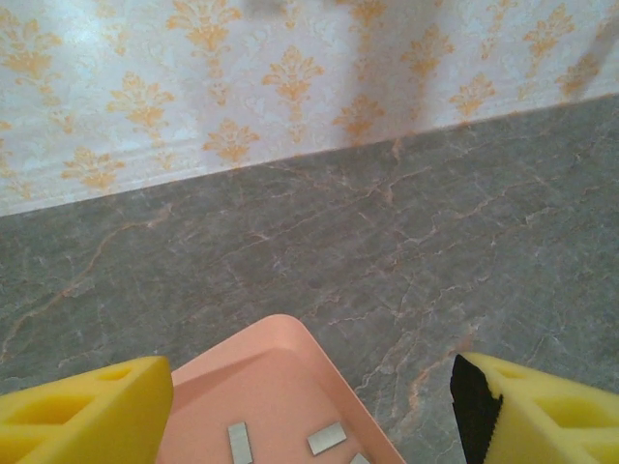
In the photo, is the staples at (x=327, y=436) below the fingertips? Yes.
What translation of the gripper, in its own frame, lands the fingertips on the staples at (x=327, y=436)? Right by 0.012 m; down by 0.163 m; forward by 0.101 m.
